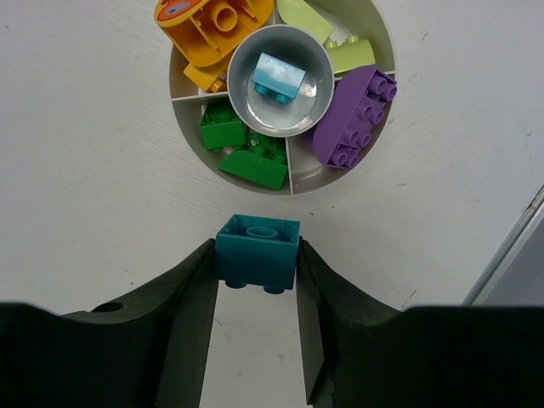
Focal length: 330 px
How far are the purple brick seen at (353, 119) and the divided white bowl seen at (191, 144) from each other, in metres? Roughly is fine. 0.11
Would you say the teal brick seen at (257, 246) or the cyan brick seen at (279, 76) is farther from the camera? cyan brick
So how far away from us is the surface at (438, 98) in this picture, in metres? Roughly is fine. 0.30
Which is farther from the spot the photo was taken from, the divided white bowl seen at (191, 144) or the purple brick seen at (353, 119)? divided white bowl
For this image, determine the depth of the surface at (500, 55). (Unit: metres) Roughly is fine. 0.29
i need the depth for the surface at (294, 292)
(Unit: metres) Roughly is fine. 0.36
If you measured from the camera, would the surface at (112, 21) or the surface at (471, 279) be closer? surface at (112, 21)
What's the range from the camera to the surface at (389, 229), in metres? Roughly is fine. 0.34
